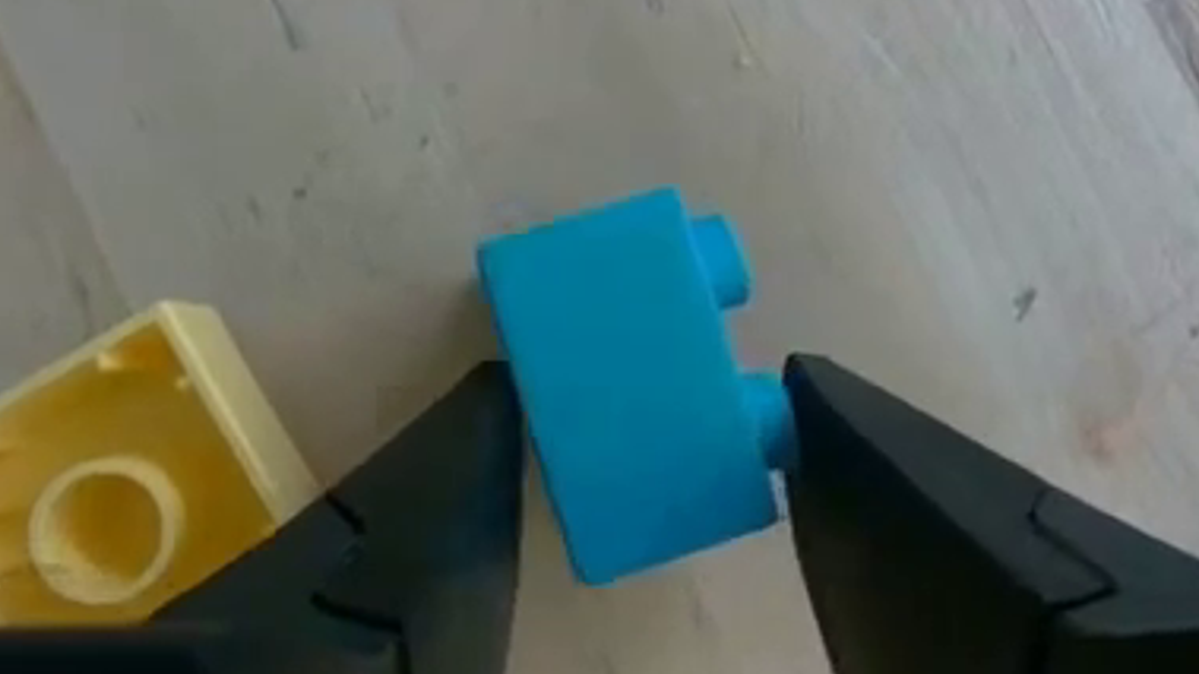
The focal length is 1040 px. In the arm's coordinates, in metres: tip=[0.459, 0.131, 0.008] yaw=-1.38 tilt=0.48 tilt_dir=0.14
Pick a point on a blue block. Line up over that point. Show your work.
Blue block: at (631, 387)
Where the gripper would land: (672, 421)
Error right in the picture ≈ -0.006 m
Error up in the picture ≈ 0.004 m
Picture right, in the arm's axes = (cos(yaw), sin(yaw)) = (cos(-1.38), sin(-1.38)) = (0.190, -0.982)
Picture up, in the arm's axes = (-sin(yaw), cos(yaw)) = (0.982, 0.190)
Move = error right × picture right + error up × picture up = -0.006 × (0.190, -0.982) + 0.004 × (0.982, 0.190) = (0.003, 0.007) m
New position = tip + move = (0.459, 0.131) + (0.003, 0.007) = (0.462, 0.138) m
Distance to move = √(0.003² + 0.007²) = 0.008 m
Already lined up (within 0.02 m)? 0.008 < 0.02, so yes
